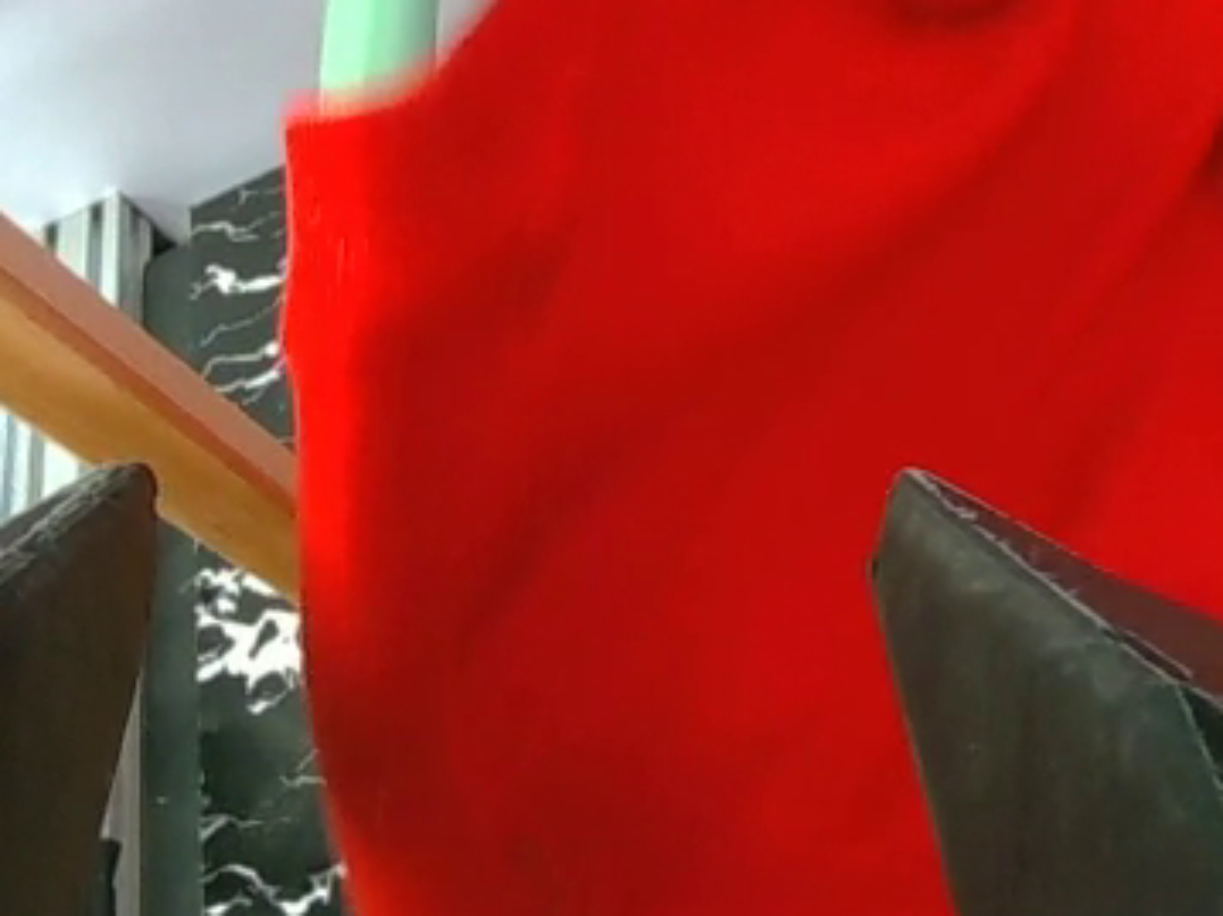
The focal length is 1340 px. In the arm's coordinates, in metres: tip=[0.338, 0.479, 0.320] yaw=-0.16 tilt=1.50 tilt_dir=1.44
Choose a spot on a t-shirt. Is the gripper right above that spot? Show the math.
T-shirt: pixel (1173, 274)
Spot straight below the gripper: (501, 494)
Offset right in the picture ≈ 0.116 m
Offset up in the picture ≈ 0.178 m
Picture right, in the arm's axes = (cos(yaw), sin(yaw)) = (cos(-0.16), sin(-0.16)) = (0.987, -0.159)
Picture up, in the arm's axes = (-sin(yaw), cos(yaw)) = (0.159, 0.987)
Move = offset right × picture right + offset up × picture up = 0.116 × (0.987, -0.159) + 0.178 × (0.159, 0.987) = (0.143, 0.157) m
New position = tip + move = (0.338, 0.479) + (0.143, 0.157) = (0.481, 0.636) m
Length of the move = √(0.143² + 0.157²) = 0.212 m
Lined up (within 0.02 m)? 0.212 ≥ 0.02, so no
